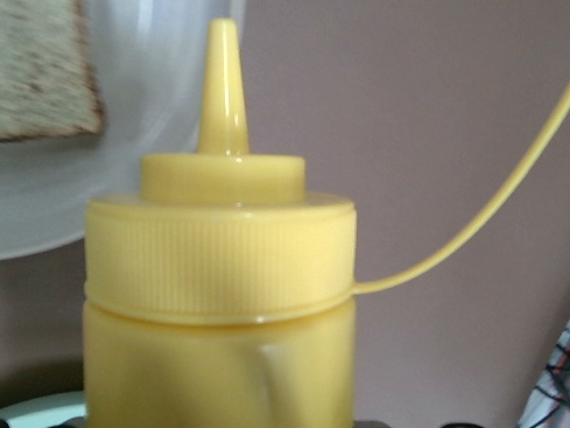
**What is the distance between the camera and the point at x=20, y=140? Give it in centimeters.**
Approx. 16.9 centimeters.

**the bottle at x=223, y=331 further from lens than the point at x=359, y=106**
Nope.

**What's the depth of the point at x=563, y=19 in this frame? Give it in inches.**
Approx. 11.3 inches.

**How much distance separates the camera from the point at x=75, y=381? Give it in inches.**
Approx. 9.9 inches.

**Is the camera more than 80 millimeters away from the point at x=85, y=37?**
Yep.

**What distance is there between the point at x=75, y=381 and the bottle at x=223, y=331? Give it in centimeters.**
Approx. 22.5 centimeters.

